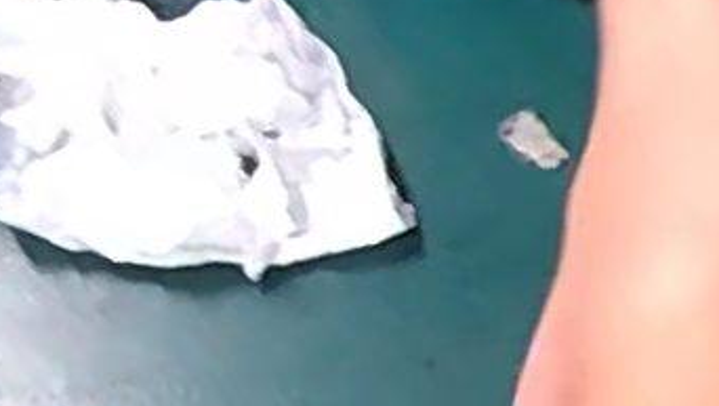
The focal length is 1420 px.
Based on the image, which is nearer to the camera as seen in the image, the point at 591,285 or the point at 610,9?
the point at 591,285

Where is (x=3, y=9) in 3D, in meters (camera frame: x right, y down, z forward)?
(-0.073, -0.040, 0.288)

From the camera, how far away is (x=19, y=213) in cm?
28.2

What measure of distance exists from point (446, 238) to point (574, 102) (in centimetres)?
4.1

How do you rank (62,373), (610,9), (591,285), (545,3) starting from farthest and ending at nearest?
(545,3) > (62,373) > (610,9) > (591,285)

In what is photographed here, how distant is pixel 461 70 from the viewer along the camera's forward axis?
0.30 meters

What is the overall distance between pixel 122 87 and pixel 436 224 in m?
0.07

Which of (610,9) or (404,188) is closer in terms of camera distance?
(610,9)

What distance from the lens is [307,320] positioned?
10.97 inches

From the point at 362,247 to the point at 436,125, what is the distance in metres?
0.04

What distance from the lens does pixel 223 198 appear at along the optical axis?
0.925 ft

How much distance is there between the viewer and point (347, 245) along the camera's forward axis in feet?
0.91

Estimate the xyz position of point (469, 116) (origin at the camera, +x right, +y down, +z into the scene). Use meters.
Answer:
(0.023, -0.018, 0.296)

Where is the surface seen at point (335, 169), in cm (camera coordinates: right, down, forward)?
(-0.5, -0.7, 28.5)

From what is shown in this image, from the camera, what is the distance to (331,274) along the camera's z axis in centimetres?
27.7

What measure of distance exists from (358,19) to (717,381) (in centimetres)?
18.4

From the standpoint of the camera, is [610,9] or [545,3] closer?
[610,9]

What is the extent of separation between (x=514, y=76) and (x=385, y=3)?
3.7 centimetres

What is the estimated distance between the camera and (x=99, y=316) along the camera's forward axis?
277mm

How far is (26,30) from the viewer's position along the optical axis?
289 mm

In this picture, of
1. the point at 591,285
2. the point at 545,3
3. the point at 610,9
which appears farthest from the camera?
the point at 545,3

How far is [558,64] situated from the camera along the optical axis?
0.979 feet

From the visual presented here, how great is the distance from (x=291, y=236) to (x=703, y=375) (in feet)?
0.46
